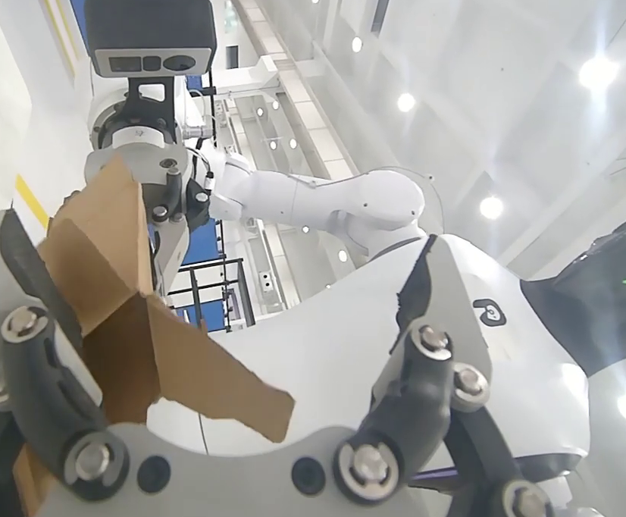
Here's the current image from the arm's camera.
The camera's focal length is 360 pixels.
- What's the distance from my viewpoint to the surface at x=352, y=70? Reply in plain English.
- The surface at x=352, y=70 lies at roughly 596 centimeters from the camera.
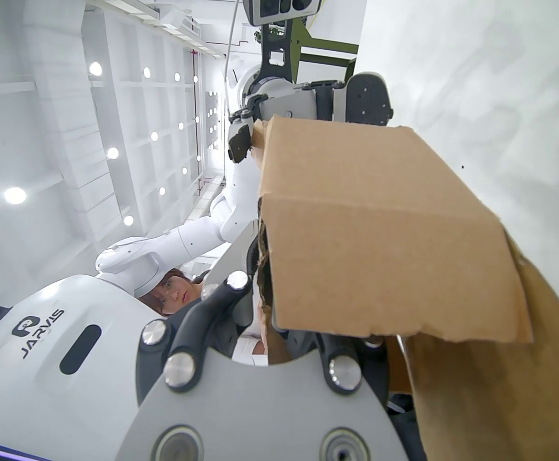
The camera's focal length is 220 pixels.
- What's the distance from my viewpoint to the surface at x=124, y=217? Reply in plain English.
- The surface at x=124, y=217 lies at roughly 454 centimeters from the camera.
